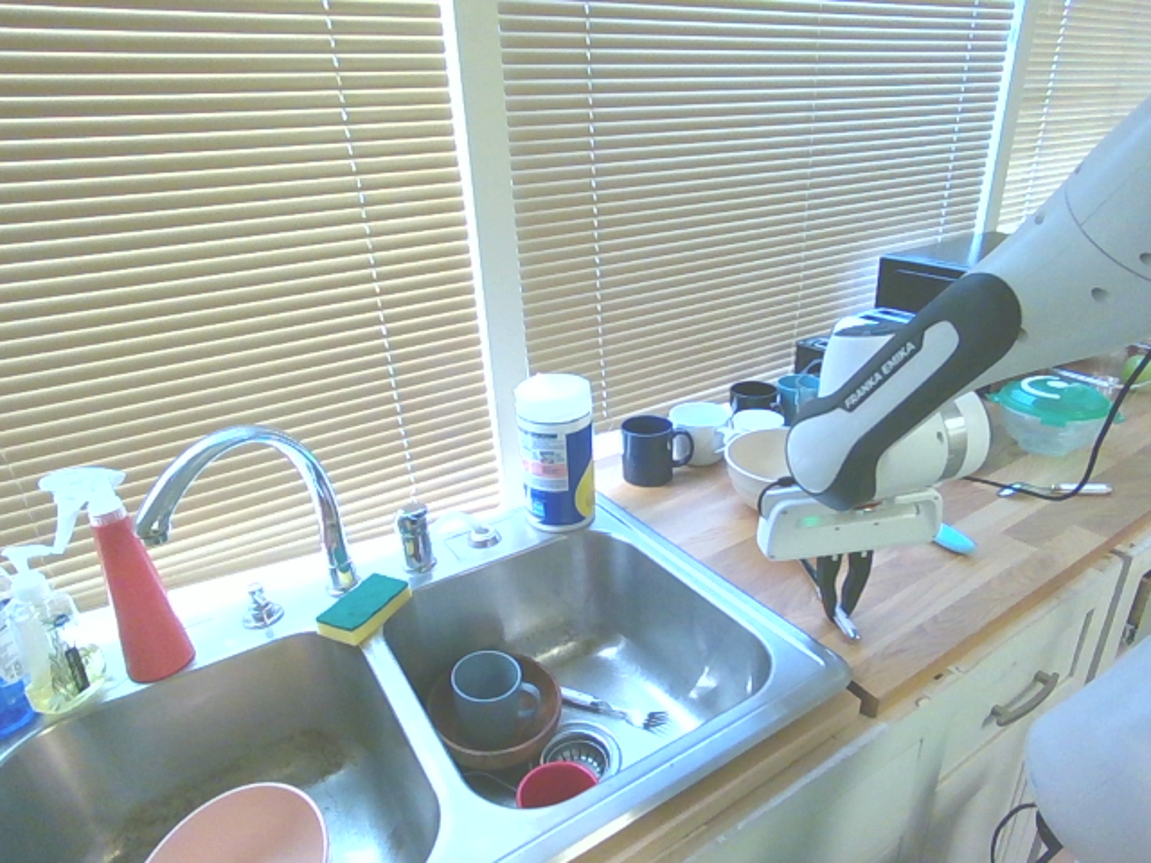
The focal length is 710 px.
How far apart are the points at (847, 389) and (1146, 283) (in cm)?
20.2
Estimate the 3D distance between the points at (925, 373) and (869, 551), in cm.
35.0
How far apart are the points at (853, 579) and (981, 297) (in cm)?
43.3
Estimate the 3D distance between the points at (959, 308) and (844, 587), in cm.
44.5
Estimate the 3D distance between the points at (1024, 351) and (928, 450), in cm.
15.7
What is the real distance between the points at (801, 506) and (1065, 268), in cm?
37.3
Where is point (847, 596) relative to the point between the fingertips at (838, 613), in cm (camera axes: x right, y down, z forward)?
0.3, -2.6, -2.1
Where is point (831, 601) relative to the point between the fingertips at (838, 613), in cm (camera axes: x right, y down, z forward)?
-1.7, -2.0, -2.3
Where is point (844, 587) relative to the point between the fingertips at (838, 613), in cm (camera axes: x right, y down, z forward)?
0.1, -3.5, -1.3
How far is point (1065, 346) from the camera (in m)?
0.450
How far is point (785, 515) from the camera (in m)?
0.755
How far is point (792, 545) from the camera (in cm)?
77.2
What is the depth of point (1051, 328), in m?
0.444
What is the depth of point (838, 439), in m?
0.580
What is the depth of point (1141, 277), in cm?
40.5
